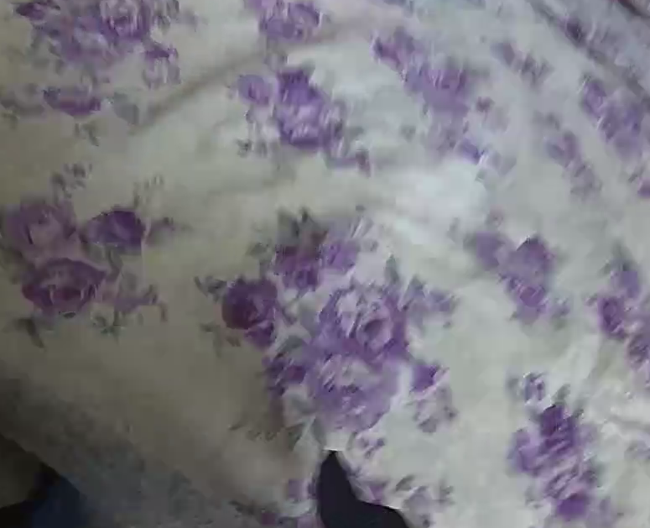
Q1. Find out if the spot at pixel [91, 458] is farther than 6 cm from the camera
Reply YES or NO.
A1. YES.

Q2. Tell me which of the spot at pixel [388, 47] and the spot at pixel [566, 51] is more distant from the lens. Tell me briefly.
A2. The spot at pixel [566, 51] is further.

Q3. Judging by depth only, is the spot at pixel [288, 450] nearer to the viewer than the spot at pixel [631, 416]? Reply YES or NO.
A3. YES.

